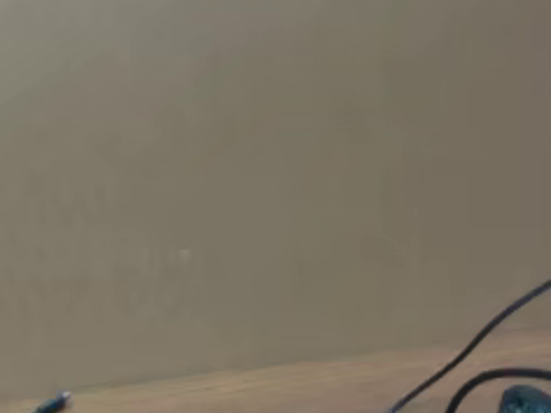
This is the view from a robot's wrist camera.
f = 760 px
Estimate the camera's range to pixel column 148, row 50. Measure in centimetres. 59.2 cm
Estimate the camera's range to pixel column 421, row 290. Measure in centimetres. 66.9 cm
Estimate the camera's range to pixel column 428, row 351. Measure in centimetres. 66.7 cm
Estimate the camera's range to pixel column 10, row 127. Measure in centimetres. 59.5 cm
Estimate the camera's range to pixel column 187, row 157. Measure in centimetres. 61.8 cm
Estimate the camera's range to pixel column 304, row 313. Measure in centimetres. 66.2 cm
